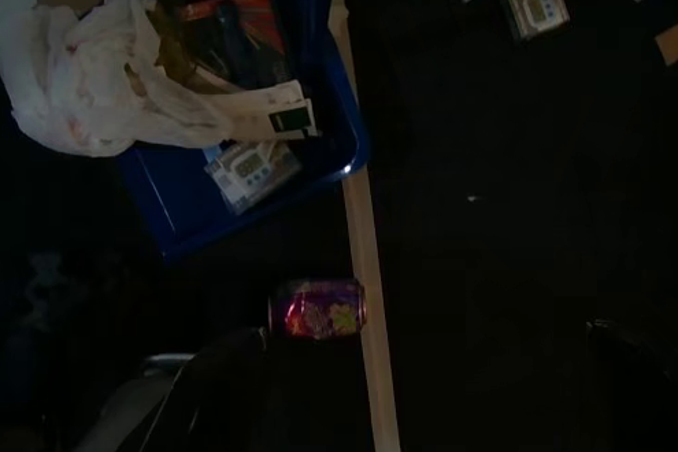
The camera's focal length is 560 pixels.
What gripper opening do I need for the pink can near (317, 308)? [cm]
5.7 cm
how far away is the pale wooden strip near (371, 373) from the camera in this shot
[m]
0.578 m
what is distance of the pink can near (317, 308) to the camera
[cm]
52.3 cm
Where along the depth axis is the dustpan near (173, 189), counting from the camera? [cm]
53.2 cm
